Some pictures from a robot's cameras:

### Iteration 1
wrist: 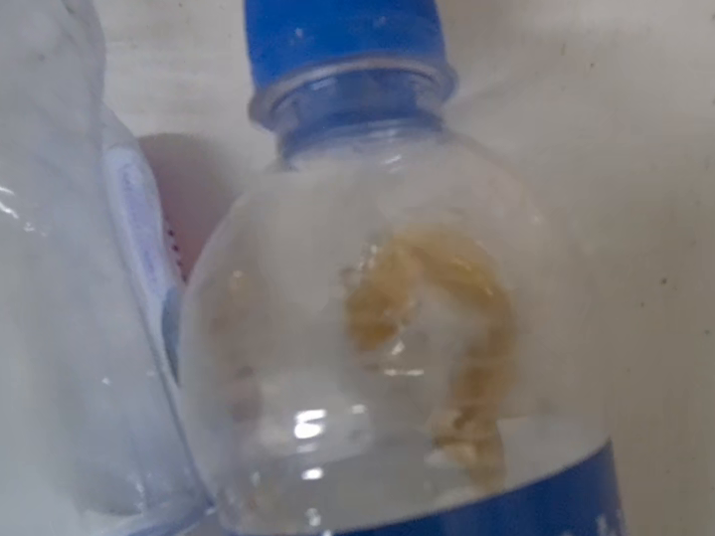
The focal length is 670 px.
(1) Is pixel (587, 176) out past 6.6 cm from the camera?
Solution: yes
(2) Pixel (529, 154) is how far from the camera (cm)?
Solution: ~12.1 cm

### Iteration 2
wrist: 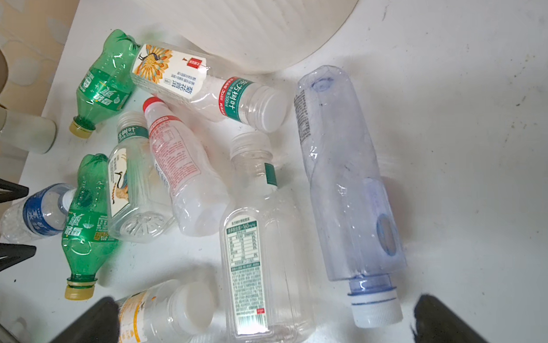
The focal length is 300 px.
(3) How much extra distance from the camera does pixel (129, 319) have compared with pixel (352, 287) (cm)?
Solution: ~6.9 cm
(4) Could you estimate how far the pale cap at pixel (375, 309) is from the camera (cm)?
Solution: ~20.2 cm
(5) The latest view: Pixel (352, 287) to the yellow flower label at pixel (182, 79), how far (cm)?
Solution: ~24.2 cm

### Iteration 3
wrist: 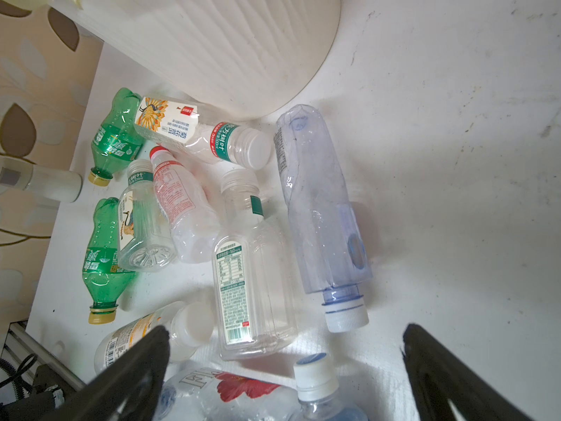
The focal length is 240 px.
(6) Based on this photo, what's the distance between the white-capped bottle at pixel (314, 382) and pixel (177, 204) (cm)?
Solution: ~20.4 cm
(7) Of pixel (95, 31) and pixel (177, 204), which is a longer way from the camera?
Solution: pixel (177, 204)
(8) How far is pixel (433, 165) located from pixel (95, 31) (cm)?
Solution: ~29.3 cm
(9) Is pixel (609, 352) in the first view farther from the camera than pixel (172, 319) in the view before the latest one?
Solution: no
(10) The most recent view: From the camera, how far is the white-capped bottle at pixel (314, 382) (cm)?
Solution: ~17.1 cm

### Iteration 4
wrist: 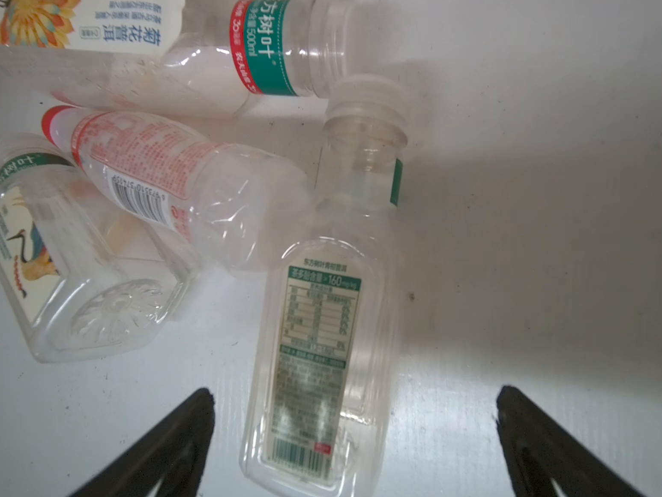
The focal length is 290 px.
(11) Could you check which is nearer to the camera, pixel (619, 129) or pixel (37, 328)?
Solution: pixel (619, 129)
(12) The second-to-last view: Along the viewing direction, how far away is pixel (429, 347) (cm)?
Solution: ~7.9 cm
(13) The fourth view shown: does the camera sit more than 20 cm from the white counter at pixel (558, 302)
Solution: no
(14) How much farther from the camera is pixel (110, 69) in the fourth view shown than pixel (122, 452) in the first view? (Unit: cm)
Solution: 4.6 cm
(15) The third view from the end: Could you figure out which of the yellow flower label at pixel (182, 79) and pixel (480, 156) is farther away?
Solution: the yellow flower label at pixel (182, 79)
